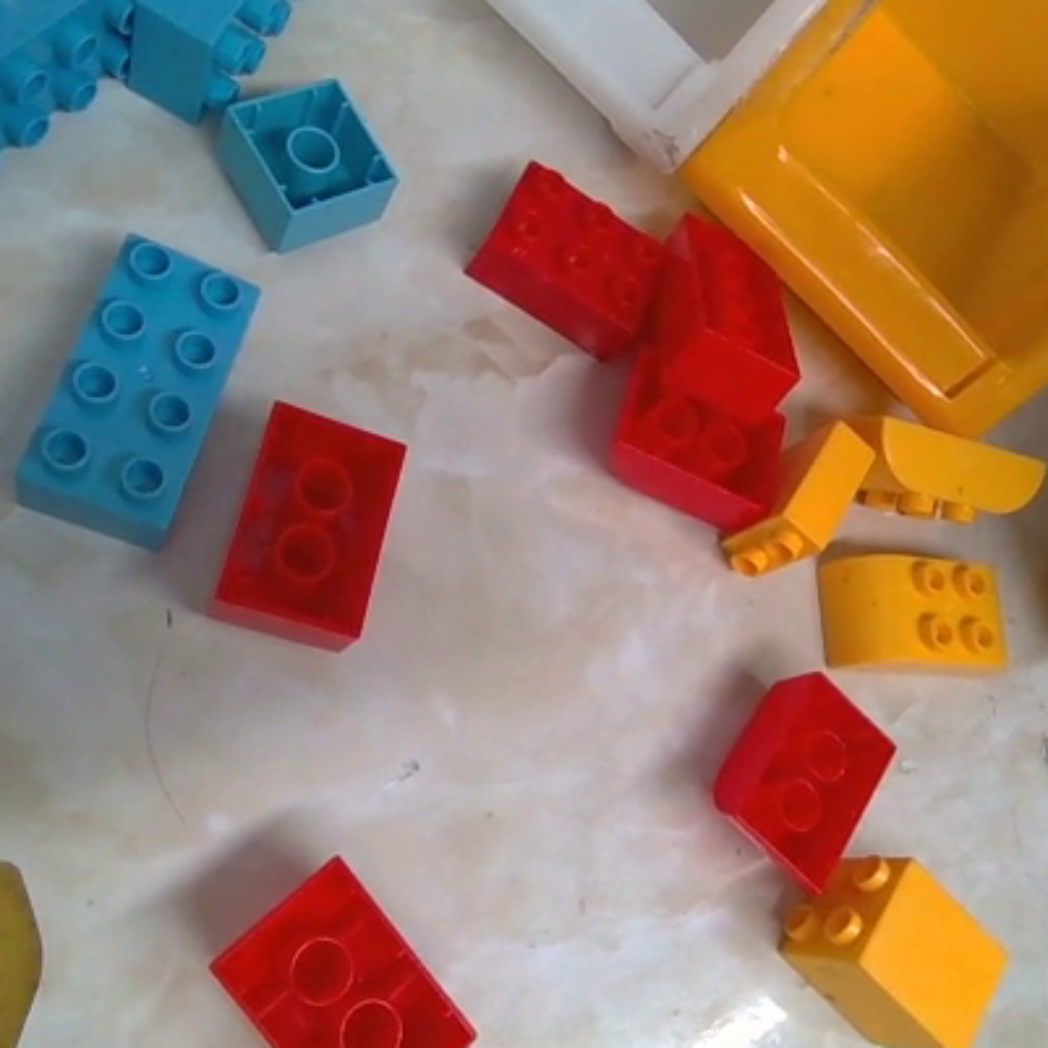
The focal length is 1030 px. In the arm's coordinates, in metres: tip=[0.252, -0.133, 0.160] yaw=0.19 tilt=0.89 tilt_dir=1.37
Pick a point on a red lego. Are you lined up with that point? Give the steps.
Red lego: pixel (299, 576)
Where the gripper would land if lowered vertically: (275, 916)
Gap right in the image ≈ -0.001 m
Gap up in the image ≈ 0.070 m
Image right, in the arm's axes = (cos(yaw), sin(yaw)) = (cos(0.19), sin(0.19)) = (0.982, 0.189)
Image up, in the arm's axes = (-sin(yaw), cos(yaw)) = (-0.189, 0.982)
Move = gap right * image right + gap up * image up = -0.001 * (0.982, 0.189) + 0.070 * (-0.189, 0.982) = (-0.014, 0.069) m
Goal = tip + move = (0.252, -0.133) + (-0.014, 0.069) = (0.238, -0.064) m
Distance to move = sqrt((-0.014)^2 + 0.069^2) = 0.070 m
Lined up (within 0.02 m)? 0.070 >= 0.02, so no
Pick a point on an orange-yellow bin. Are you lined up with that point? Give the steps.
Orange-yellow bin: pixel (965, 160)
Where the gripper would land if lowered vertically: (275, 916)
Gap right in the image ≈ 0.240 m
Gap up in the image ≈ 0.275 m
Image right, in the arm's axes = (cos(yaw), sin(yaw)) = (cos(0.19), sin(0.19)) = (0.982, 0.189)
Image up, in the arm's axes = (-sin(yaw), cos(yaw)) = (-0.189, 0.982)
Move = gap right * image right + gap up * image up = 0.240 * (0.982, 0.189) + 0.275 * (-0.189, 0.982) = (0.184, 0.315) m
Goal = tip + move = (0.252, -0.133) + (0.184, 0.315) = (0.436, 0.182) m
Distance to move = sqrt(0.184^2 + 0.315^2) = 0.365 m
Lined up (within 0.02 m)? 0.365 >= 0.02, so no
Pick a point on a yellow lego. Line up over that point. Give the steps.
Yellow lego: pixel (889, 949)
Where the gripper would land if lowered vertically: (275, 916)
Gap right in the image ≈ 0.145 m
Gap up in the image ≈ -0.008 m
Image right, in the arm's axes = (cos(yaw), sin(yaw)) = (cos(0.19), sin(0.19)) = (0.982, 0.189)
Image up, in the arm's axes = (-sin(yaw), cos(yaw)) = (-0.189, 0.982)
Move = gap right * image right + gap up * image up = 0.145 * (0.982, 0.189) + (-0.008) * (-0.189, 0.982) = (0.144, 0.020) m
Goal = tip + move = (0.252, -0.133) + (0.144, 0.020) = (0.396, -0.113) m
Distance to move = sqrt(0.144^2 + 0.020^2) = 0.145 m
Lined up to begin with (within 0.02 m)? 0.145 >= 0.02, so no
